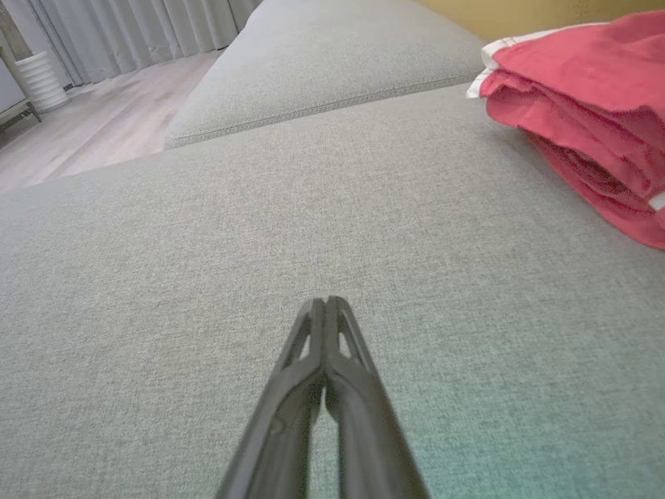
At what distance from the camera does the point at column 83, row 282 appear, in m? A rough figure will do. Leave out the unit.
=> 0.22
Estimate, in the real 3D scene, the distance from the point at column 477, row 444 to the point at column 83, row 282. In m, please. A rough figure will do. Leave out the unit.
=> 0.23
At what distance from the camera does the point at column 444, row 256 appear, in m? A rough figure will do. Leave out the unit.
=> 0.19
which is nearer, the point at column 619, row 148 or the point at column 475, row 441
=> point at column 475, row 441
